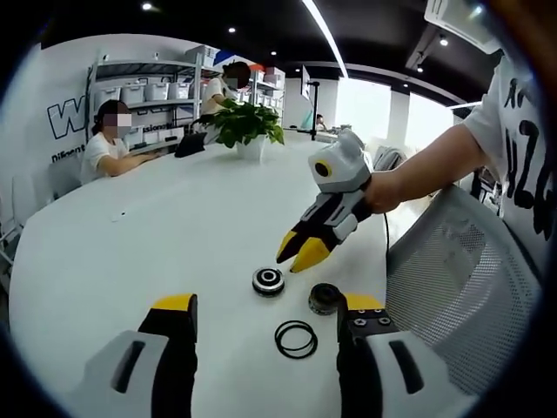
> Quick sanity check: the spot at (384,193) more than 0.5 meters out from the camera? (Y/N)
N
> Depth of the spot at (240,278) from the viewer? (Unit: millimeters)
Its depth is about 251 millimeters.
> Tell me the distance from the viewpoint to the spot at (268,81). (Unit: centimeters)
I'd say 352.3 centimeters.
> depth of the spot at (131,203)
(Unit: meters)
Close to 0.423 meters.
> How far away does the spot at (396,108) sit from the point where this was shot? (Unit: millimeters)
3733 millimeters, roughly.
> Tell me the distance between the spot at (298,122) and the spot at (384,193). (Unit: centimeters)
Roughly 540.4 centimeters in a straight line.
